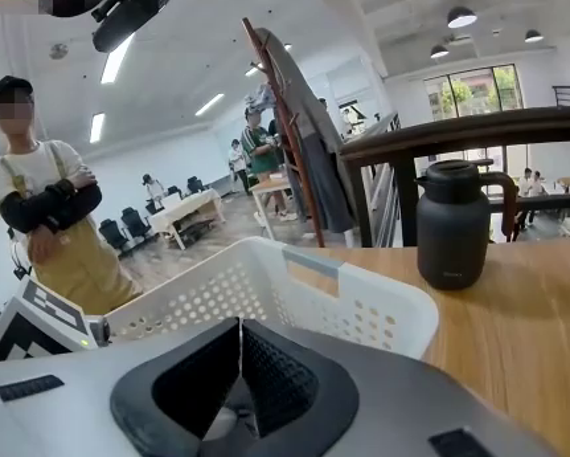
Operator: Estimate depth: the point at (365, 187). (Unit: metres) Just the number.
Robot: 0.61
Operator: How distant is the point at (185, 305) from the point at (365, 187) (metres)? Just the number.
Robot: 0.58
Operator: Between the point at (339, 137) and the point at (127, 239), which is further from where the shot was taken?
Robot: point at (127, 239)
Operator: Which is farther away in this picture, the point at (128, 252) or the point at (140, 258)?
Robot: point at (128, 252)
